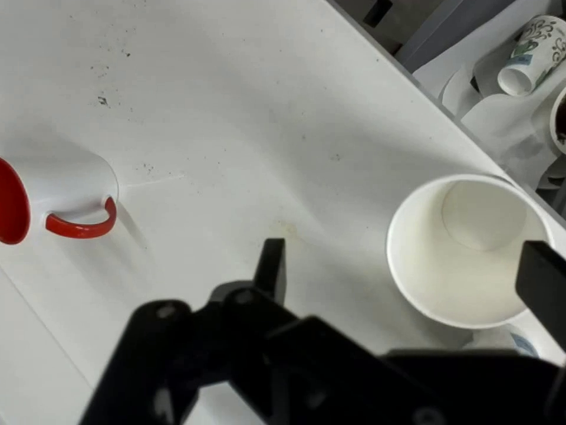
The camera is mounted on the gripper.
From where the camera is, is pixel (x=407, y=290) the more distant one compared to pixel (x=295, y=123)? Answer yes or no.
no
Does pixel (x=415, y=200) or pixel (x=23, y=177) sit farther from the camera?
pixel (x=23, y=177)
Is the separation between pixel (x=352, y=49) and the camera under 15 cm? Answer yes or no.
no
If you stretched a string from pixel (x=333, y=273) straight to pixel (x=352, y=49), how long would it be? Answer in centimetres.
~19.5 cm
